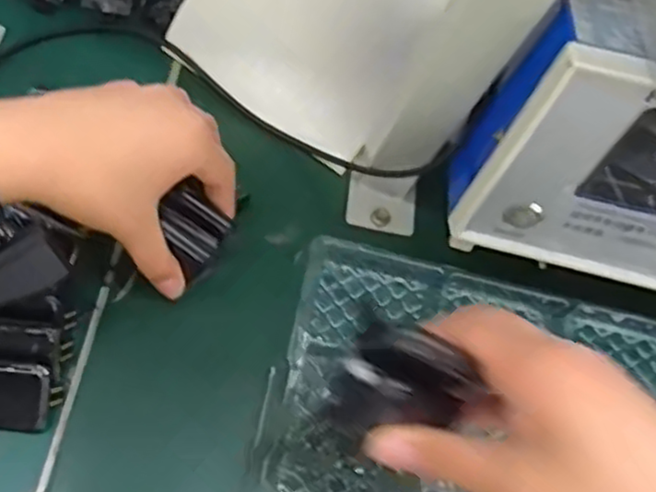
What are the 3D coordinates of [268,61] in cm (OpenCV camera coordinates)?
(-4.1, -11.7, 44.8)

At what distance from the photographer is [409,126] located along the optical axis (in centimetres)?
38.1

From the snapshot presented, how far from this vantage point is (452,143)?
1.302 feet

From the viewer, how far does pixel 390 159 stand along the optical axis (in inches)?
15.94

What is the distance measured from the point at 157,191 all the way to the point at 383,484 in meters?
0.189

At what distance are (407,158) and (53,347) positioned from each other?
8.60 inches

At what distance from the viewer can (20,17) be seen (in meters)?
0.430

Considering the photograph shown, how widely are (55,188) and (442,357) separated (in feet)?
0.556

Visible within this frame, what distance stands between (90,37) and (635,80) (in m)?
0.308

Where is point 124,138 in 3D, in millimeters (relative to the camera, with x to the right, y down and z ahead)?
(-90, -48, 292)

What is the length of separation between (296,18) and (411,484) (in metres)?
0.287

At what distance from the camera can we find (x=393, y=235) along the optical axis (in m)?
0.435

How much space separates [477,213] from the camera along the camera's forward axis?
369 millimetres

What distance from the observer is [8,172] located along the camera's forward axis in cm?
25.7

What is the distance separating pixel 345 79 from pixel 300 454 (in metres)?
0.236

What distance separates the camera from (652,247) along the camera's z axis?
0.377 meters

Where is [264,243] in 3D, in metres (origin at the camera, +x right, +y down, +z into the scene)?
(-0.039, -0.001, 0.399)

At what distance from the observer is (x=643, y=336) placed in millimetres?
434
